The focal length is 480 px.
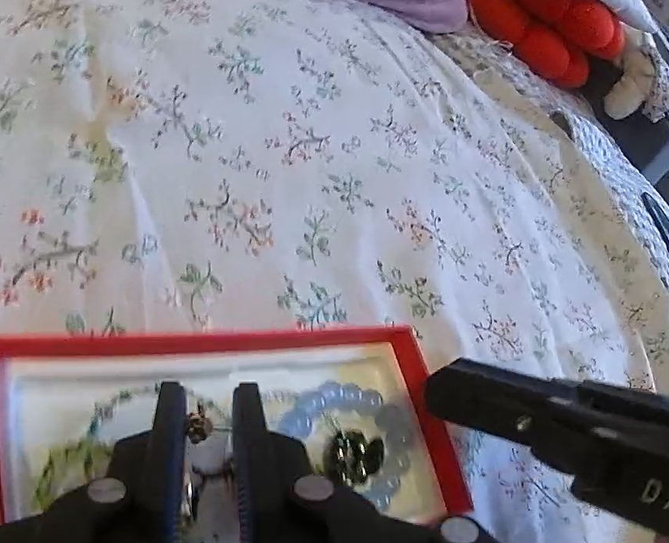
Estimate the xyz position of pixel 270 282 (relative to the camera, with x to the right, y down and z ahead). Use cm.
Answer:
(-3.6, 0.6, 26.4)

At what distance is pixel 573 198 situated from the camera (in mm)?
564

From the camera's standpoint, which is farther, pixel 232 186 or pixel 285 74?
pixel 285 74

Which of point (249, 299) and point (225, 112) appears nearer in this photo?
point (249, 299)

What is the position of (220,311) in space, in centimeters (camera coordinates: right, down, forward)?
(-5.8, 2.0, 23.7)

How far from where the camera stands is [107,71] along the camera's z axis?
266mm

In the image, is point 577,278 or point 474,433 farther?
point 577,278

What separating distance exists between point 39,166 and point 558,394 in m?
0.266

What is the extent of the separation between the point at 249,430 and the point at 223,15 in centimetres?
36.0

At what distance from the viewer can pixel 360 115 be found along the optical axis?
40.7 centimetres

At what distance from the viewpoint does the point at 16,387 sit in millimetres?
126

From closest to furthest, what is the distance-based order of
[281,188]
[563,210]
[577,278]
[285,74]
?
[281,188]
[285,74]
[577,278]
[563,210]

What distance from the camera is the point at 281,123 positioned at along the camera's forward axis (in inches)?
13.70

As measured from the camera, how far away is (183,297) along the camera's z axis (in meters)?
0.229

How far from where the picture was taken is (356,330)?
0.207m

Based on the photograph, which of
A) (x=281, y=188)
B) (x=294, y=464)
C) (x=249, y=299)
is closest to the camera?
(x=294, y=464)

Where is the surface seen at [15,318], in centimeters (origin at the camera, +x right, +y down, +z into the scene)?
(-13.6, 2.0, 17.3)

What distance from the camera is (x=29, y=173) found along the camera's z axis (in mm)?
215

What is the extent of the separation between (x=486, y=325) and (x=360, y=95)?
224 mm

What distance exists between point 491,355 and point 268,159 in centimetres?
21.0

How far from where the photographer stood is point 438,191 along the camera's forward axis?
1.334ft

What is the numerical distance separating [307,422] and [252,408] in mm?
83

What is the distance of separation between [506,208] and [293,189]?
25.0 cm
